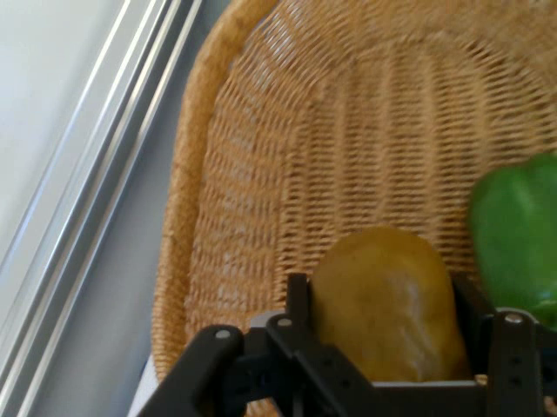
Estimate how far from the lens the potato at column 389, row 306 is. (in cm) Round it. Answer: 15 centimeters
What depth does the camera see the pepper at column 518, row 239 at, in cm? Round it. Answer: 25 centimeters
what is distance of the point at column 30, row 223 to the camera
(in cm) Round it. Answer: 47 centimeters
